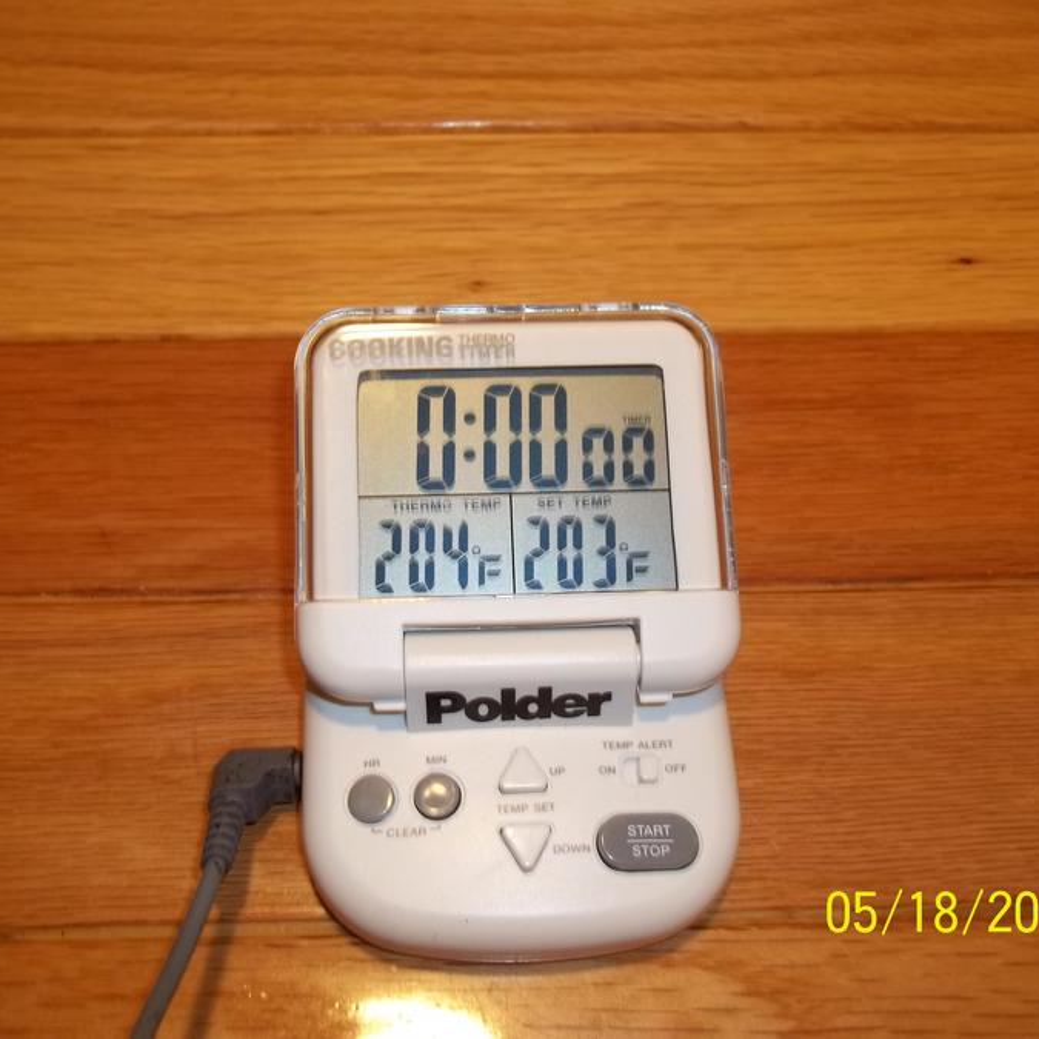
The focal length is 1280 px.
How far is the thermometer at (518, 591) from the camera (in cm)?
20.5
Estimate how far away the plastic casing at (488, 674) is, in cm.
20.5
